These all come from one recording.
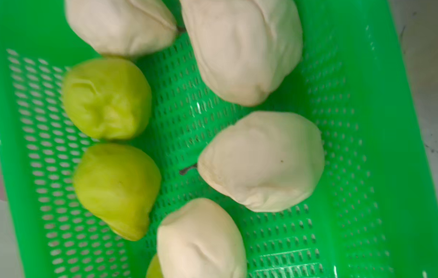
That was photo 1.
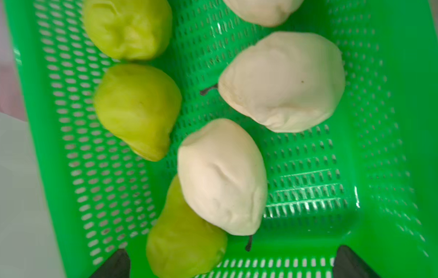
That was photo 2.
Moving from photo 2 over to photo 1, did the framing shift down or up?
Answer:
up
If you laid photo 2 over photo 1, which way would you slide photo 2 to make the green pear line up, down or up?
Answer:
down
